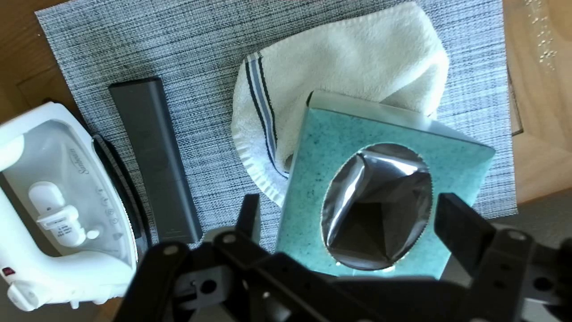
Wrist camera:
between the surface at (x=496, y=30) and the surface at (x=459, y=193) which is further from camera

Between the surface at (x=459, y=193) and the surface at (x=496, y=30), the one that lies farther from the camera is the surface at (x=496, y=30).

Could you work out the distance between the surface at (x=92, y=203) and the surface at (x=134, y=181)?

Measured point to point, the surface at (x=92, y=203) and the surface at (x=134, y=181) are 4.7 cm apart.

Point to the box, then give the depth in centimeters. If it isn't there, say "missing".

(x=306, y=179), 19.9 cm

Find a black remote-like bar and give the pixel. If it isn't there, say "missing".

(x=153, y=157)

